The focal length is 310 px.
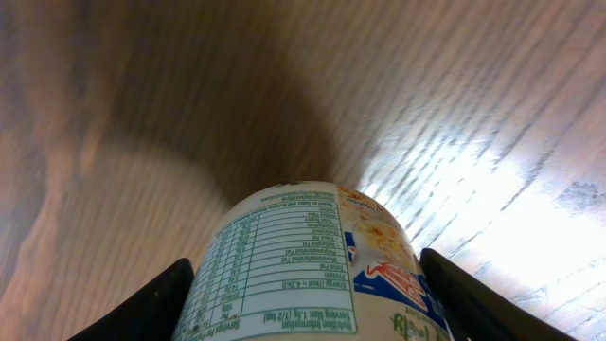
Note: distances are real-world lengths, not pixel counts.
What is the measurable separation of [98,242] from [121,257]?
0.040ft

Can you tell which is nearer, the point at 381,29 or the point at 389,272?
the point at 389,272

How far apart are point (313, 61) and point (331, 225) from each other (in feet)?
0.21

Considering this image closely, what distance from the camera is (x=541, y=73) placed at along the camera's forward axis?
11.5cm

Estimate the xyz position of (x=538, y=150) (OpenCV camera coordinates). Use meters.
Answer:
(0.099, -0.008, 0.127)

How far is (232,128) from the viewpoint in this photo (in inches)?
4.85

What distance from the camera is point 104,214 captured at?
139 millimetres

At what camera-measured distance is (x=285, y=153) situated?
12.8 centimetres

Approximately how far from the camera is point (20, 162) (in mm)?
129

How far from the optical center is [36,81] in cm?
11.6

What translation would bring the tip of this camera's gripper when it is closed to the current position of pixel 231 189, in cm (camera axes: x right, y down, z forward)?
(-3.0, -2.6, 3.9)

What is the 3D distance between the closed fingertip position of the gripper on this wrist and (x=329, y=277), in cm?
3.5

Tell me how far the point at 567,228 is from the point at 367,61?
12.4cm

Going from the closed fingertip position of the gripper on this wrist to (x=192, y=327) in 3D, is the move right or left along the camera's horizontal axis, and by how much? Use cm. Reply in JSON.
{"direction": "left", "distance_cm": 2.2}

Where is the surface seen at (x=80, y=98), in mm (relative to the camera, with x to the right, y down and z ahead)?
(-86, -27, 118)

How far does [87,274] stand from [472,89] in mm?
196

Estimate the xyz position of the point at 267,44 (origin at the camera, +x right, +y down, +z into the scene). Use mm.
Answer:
(-12, -45, 111)

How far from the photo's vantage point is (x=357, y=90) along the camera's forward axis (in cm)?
11.7

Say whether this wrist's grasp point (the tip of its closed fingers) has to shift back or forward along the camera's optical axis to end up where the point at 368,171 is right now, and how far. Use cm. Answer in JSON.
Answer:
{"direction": "forward", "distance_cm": 3.6}

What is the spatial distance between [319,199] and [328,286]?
0.03 metres

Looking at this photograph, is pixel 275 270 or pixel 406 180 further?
pixel 406 180

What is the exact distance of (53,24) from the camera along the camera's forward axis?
0.353 feet

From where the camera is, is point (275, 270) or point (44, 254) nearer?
point (275, 270)

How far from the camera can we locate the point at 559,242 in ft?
0.48

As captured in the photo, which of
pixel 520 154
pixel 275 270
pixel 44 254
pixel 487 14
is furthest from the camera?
pixel 44 254

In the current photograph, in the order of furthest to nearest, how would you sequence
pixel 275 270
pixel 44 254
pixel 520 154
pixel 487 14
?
1. pixel 44 254
2. pixel 520 154
3. pixel 487 14
4. pixel 275 270

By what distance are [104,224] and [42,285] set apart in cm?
5.5
